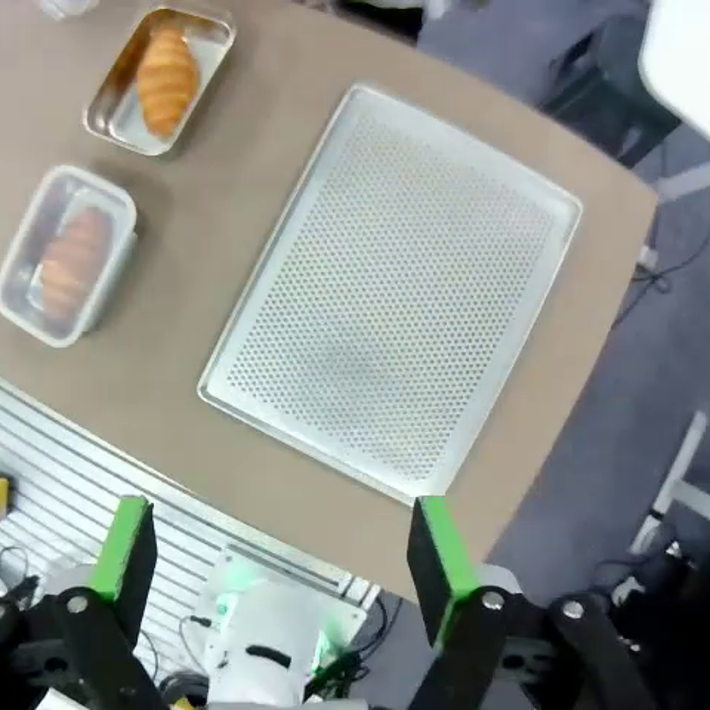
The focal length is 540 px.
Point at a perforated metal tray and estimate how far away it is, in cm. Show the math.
Pixel: (370, 346)
Endpoints: (272, 236), (516, 358)
Size in pixels = sqrt((516 - 272)^2 + (358 - 236)^2) = 273 px
Real size: about 30.8 cm
Distance = focal length * real size / size in pixels = 540 * 30.8 / 273 = 60.9 cm
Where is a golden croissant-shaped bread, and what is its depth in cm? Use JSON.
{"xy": [169, 77], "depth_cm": 54.5}
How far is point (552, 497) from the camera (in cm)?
143.4
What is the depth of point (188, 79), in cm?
55.7
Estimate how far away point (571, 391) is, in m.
0.570
